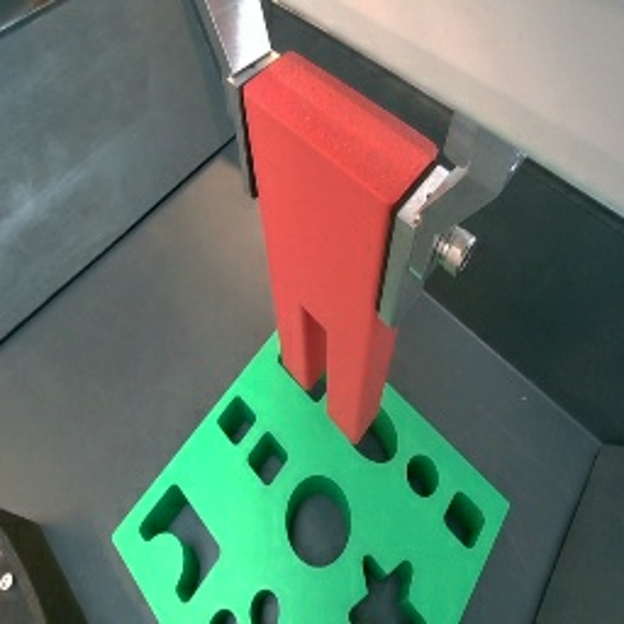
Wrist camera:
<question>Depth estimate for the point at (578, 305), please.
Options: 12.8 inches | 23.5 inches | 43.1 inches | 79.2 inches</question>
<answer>12.8 inches</answer>
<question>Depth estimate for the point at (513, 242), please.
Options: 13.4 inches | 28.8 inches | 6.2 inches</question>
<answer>13.4 inches</answer>
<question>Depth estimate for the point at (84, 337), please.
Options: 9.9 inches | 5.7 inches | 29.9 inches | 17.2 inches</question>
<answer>17.2 inches</answer>
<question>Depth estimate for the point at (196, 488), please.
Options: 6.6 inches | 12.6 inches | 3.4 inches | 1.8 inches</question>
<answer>12.6 inches</answer>
